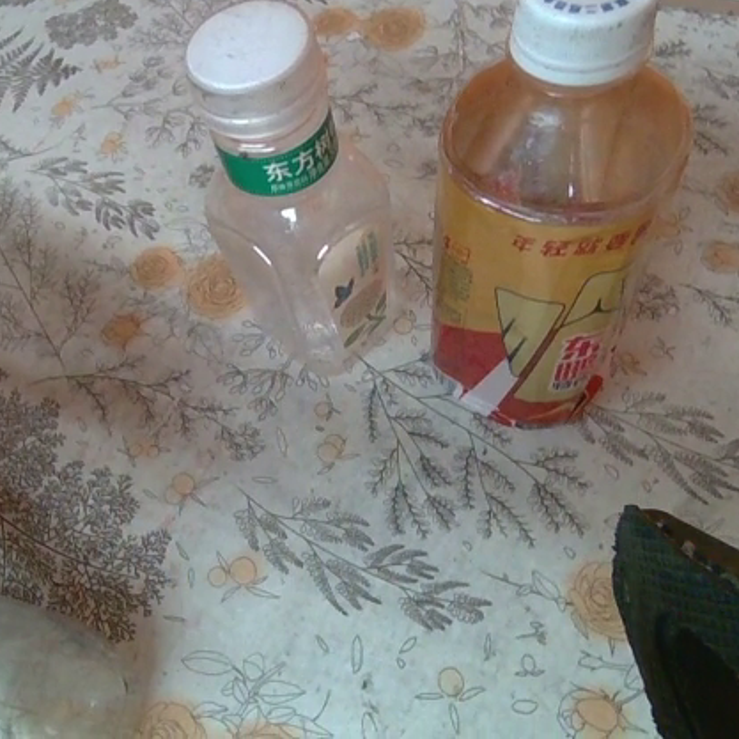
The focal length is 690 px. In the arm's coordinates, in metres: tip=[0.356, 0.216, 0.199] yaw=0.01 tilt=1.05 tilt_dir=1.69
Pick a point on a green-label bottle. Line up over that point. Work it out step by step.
Green-label bottle: at (296, 225)
Going straight down, the gripper lands at: (392, 680)
Offset right in the image ~ -0.011 m
Offset up in the image ~ 0.129 m
Image right, in the arm's axes = (cos(yaw), sin(yaw)) = (cos(0.01), sin(0.01)) = (1.000, 0.010)
Image up, in the arm's axes = (-sin(yaw), cos(yaw)) = (-0.010, 1.000)
Move = offset right * image right + offset up * image up = -0.011 * (1.000, 0.010) + 0.129 * (-0.010, 1.000) = (-0.012, 0.129) m
New position = tip + move = (0.356, 0.216) + (-0.012, 0.129) = (0.344, 0.345) m
Length of the move = sqrt((-0.012)**2 + 0.129**2) = 0.130 m
Lined up already (within 0.02 m)? 0.130 >= 0.02, so no
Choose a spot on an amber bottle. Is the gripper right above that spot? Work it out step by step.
Amber bottle: at (559, 225)
Going straight down, the gripper lands at: (392, 680)
Offset right in the image ~ 0.062 m
Offset up in the image ~ 0.088 m
Image right, in the arm's axes = (cos(yaw), sin(yaw)) = (cos(0.01), sin(0.01)) = (1.000, 0.010)
Image up, in the arm's axes = (-sin(yaw), cos(yaw)) = (-0.010, 1.000)
Move = offset right * image right + offset up * image up = 0.062 * (1.000, 0.010) + 0.088 * (-0.010, 1.000) = (0.061, 0.089) m
New position = tip + move = (0.356, 0.216) + (0.061, 0.089) = (0.417, 0.305) m
Length of the move = sqrt(0.061**2 + 0.089**2) = 0.108 m
Lined up (within 0.02 m)? 0.108 >= 0.02, so no
